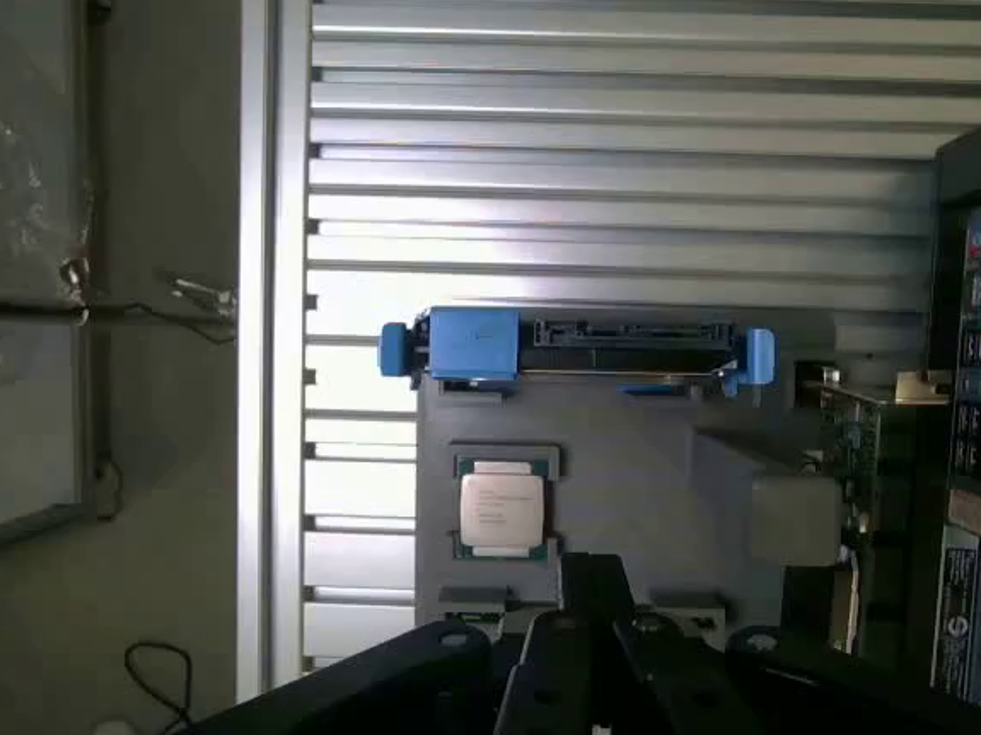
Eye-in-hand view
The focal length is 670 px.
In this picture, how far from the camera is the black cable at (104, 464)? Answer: From the viewpoint of this photo, the black cable at (104, 464) is 1211 mm away.
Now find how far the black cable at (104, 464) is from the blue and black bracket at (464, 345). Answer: The 3D distance between the blue and black bracket at (464, 345) and the black cable at (104, 464) comes to 1275 mm.
